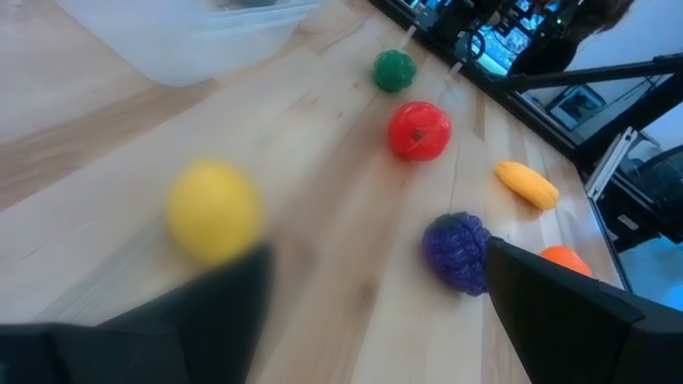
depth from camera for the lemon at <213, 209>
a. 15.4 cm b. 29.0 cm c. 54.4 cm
a. 15.4 cm

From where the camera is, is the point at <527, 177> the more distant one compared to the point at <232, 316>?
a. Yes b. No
a. Yes

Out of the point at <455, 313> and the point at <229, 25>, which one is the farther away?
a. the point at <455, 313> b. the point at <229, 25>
a. the point at <455, 313>

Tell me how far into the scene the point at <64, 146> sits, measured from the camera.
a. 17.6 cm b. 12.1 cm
a. 17.6 cm

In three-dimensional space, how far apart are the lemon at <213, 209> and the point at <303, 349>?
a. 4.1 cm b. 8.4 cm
b. 8.4 cm

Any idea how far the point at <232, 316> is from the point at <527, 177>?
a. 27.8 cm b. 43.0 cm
b. 43.0 cm

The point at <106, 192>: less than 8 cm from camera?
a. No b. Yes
a. No

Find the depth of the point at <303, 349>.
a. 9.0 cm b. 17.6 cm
b. 17.6 cm

